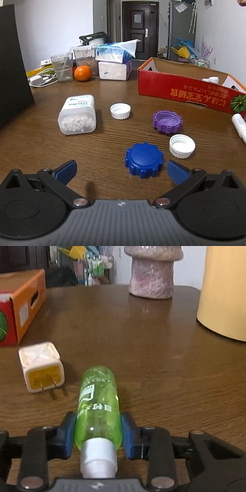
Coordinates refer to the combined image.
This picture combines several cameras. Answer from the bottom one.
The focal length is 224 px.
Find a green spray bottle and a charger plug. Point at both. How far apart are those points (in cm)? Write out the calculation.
Green spray bottle: pixel (99, 403), depth ~ 13.5 cm
Charger plug: pixel (41, 367), depth ~ 21.0 cm
Difference across the image ~ 5.9 cm
Depth difference = 21.0 - 13.5 = 7.5 cm
Total distance = sqrt(difference across the image**2 + depth difference**2) = sqrt(5.9**2 + 7.5**2) = 9.5 cm
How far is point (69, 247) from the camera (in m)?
2.459
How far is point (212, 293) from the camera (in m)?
0.323
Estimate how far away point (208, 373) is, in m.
0.248
